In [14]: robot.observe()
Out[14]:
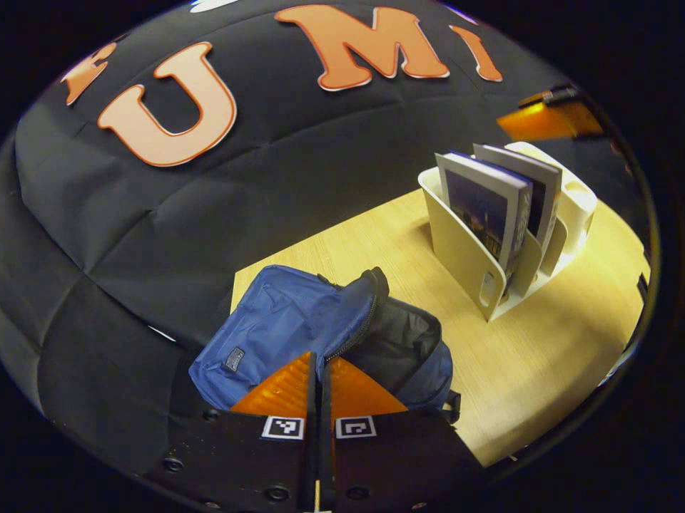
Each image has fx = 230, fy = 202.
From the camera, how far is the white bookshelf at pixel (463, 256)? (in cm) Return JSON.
{"answer_cm": 35.2}
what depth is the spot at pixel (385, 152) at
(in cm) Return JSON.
{"answer_cm": 52.5}
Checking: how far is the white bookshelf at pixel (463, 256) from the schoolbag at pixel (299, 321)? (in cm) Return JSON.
{"answer_cm": 30.4}
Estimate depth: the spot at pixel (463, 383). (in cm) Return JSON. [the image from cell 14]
{"answer_cm": 27.5}
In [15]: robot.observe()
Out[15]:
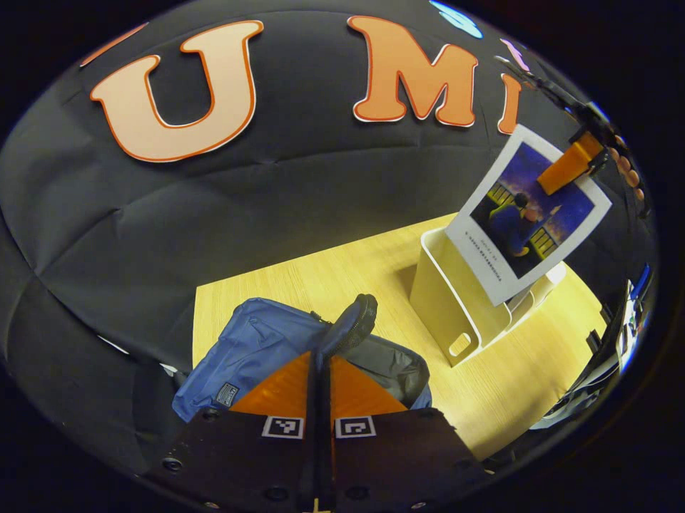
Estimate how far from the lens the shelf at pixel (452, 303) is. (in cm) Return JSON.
{"answer_cm": 35.8}
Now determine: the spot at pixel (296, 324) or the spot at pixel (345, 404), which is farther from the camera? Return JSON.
{"answer": "spot at pixel (296, 324)"}
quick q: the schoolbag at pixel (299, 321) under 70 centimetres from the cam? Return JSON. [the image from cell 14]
{"answer": true}
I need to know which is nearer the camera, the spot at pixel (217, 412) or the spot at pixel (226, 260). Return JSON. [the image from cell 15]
{"answer": "spot at pixel (217, 412)"}
